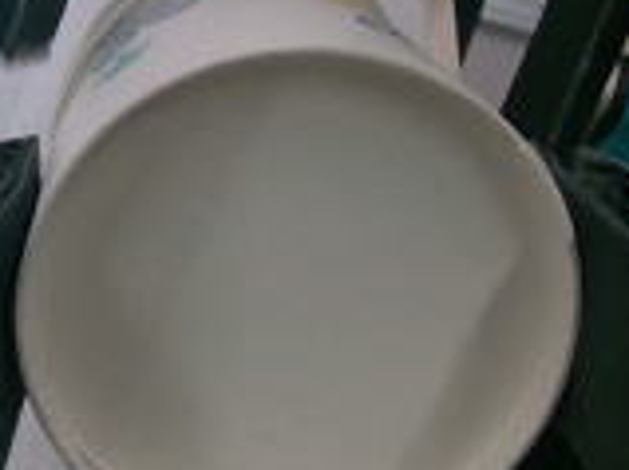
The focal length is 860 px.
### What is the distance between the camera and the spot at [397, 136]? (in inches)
About 3.1 in.

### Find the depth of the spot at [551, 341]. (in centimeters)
About 8.7 cm.

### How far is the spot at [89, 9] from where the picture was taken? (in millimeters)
About 242 mm.

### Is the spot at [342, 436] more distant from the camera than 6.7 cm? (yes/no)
Yes.

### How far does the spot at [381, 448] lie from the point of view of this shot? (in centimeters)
About 8.9 cm.

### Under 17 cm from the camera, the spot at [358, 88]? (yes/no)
Yes.

